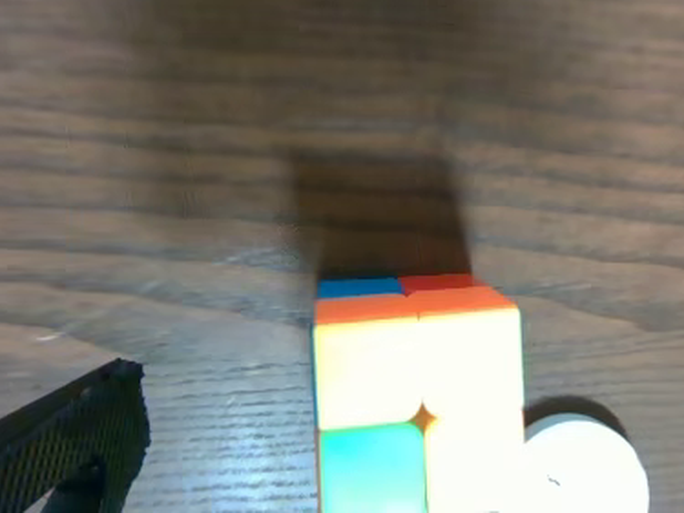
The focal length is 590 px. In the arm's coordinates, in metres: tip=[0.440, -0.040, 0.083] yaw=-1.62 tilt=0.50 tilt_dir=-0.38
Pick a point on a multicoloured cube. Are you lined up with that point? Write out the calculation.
Multicoloured cube: pixel (418, 336)
Where the gripper would land: (386, 334)
Gap right in the picture ≈ 0.008 m
Gap up in the picture ≈ -0.001 m
Picture right, in the arm's axes = (cos(yaw), sin(yaw)) = (cos(-1.62), sin(-1.62)) = (-0.049, -0.999)
Picture up, in the arm's axes = (-sin(yaw), cos(yaw)) = (0.999, -0.049)
Move = gap right × picture right + gap up × picture up = 0.008 × (-0.049, -0.999) + (-0.001) × (0.999, -0.049) = (-0.001, -0.008) m
Goal = tip + move = (0.440, -0.040) + (-0.001, -0.008) = (0.439, -0.048) m
Length of the move = √((-0.001)² + (-0.008)²) = 0.008 m
Lined up (within 0.02 m)? 0.008 < 0.02, so yes
